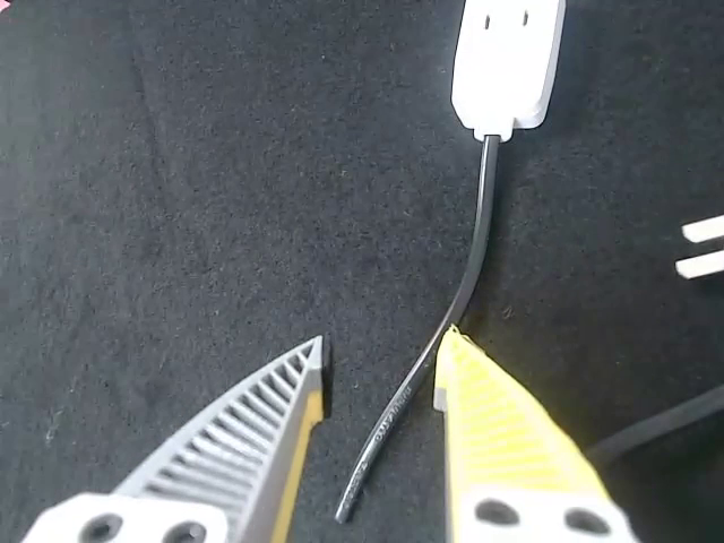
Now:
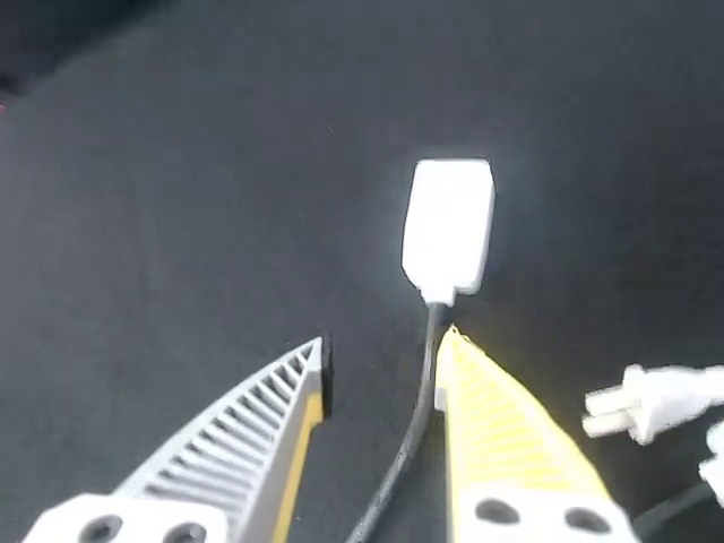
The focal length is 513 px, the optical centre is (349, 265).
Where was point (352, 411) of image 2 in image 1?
[385, 263]
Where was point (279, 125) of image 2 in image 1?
out of view
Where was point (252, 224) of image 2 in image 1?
[278, 70]
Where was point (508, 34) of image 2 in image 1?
out of view
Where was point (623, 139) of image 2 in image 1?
out of view
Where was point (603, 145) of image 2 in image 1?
out of view
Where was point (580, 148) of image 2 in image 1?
out of view
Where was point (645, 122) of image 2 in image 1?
out of view
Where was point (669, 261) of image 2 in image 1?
out of view
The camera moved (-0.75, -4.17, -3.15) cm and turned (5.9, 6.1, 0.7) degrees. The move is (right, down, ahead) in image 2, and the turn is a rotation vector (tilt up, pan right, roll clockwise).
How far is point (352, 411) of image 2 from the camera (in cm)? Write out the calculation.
Match in image 1: (385, 263)
Lens distortion: small
Corrected for the turn = (385, 263) rotated by (-5.9, -6.1, -0.7) degrees = (331, 316)
Shift in y = 316 - 411 = -95 px
Pixels from centre = 316 - 265 = 51 px
Depth = (focal length * move down - pixels from centre * move ahead) / shift = (513 * (-4.17) - 51 * (-3.15)) / (-95) = (-2139.21 - (-160.65)) / (-95) = -1978.56 / (-95) = 20.8 cm
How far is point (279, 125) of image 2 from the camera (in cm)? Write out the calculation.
Match in image 1: out of view, so can't triangulate
Depth ≈ 28.9 cm
